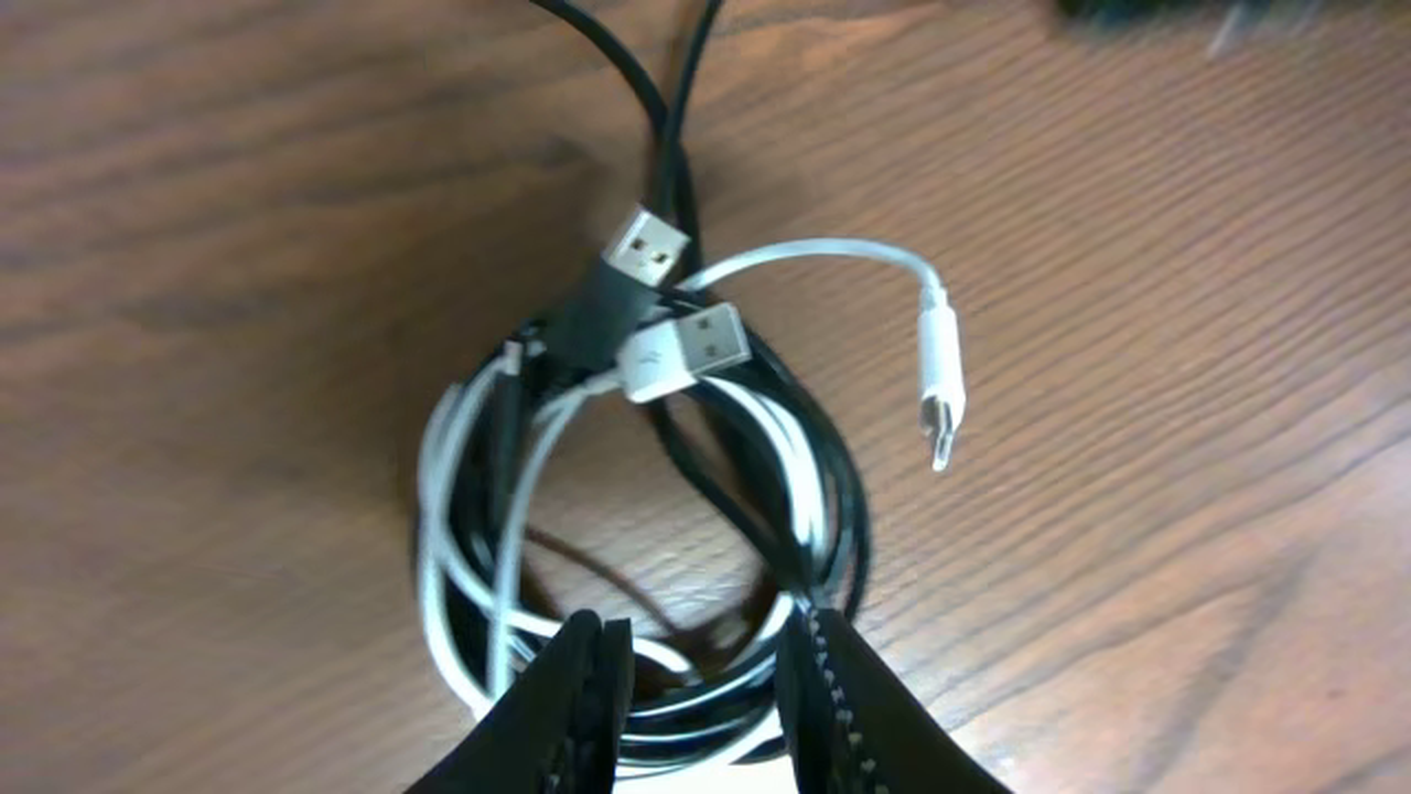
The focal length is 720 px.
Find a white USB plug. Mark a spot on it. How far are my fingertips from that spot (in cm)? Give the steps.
Where the fingertips would meet: pixel (703, 651), depth ≈ 9.5 cm
White USB plug: pixel (684, 349), depth ≈ 14.4 cm
Ahead = object depth − fingertip depth = 14.4 − 9.5 = 4.9 cm
Right of the fingertips ≈ -0.4 cm
Down from the fingertips ≈ -4.3 cm
Distance = √(ahead² + right² + down²) = √(4.9² + (-0.4)² + (-4.3)²) = 6.5 cm
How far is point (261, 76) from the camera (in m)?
0.160
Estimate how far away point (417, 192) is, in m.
0.165
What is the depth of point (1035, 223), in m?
0.192
